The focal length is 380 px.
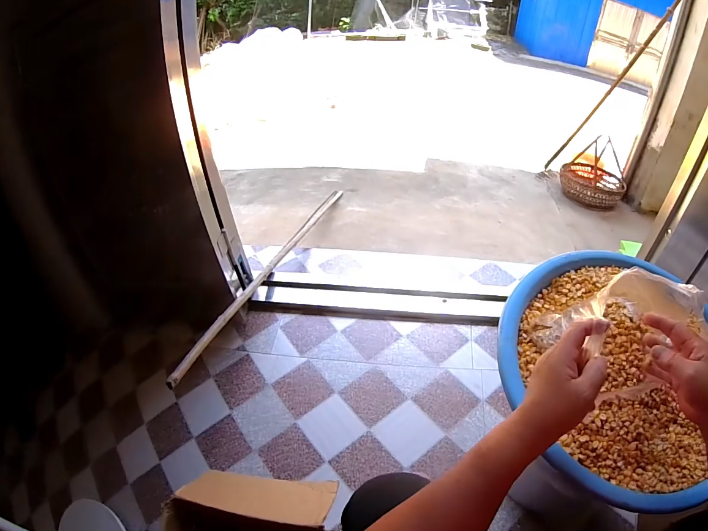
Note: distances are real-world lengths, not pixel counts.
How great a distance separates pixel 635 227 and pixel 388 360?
1691 mm

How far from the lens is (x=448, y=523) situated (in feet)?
0.873

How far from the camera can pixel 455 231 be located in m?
1.688

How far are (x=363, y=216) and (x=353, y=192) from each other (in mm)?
322

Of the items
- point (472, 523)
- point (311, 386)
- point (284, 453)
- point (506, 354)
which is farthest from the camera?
point (311, 386)

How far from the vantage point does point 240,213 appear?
2047 millimetres

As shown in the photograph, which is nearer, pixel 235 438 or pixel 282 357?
pixel 235 438

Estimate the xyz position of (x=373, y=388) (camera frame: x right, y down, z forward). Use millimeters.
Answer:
(44, 323, 959)

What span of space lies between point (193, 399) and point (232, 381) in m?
0.139

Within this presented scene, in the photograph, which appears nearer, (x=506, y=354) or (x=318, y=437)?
(x=506, y=354)

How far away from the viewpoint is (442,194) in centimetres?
199.9

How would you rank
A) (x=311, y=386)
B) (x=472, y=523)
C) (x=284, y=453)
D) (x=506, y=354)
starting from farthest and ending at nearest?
(x=311, y=386), (x=284, y=453), (x=506, y=354), (x=472, y=523)

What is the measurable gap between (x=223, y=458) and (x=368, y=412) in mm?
408

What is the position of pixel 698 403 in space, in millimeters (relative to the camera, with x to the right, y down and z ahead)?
(325, 133, 231)

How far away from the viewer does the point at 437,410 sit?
89.1cm

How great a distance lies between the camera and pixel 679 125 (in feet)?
4.426

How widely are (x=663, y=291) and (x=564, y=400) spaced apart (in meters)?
0.249

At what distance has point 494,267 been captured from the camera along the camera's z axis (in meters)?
1.418

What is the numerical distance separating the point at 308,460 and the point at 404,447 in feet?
0.796

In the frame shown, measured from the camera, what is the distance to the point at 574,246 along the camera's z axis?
61.49 inches

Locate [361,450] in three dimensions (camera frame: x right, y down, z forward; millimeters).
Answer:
(0, 444, 842)

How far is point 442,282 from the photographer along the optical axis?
4.212 feet

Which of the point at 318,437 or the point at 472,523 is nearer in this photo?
the point at 472,523
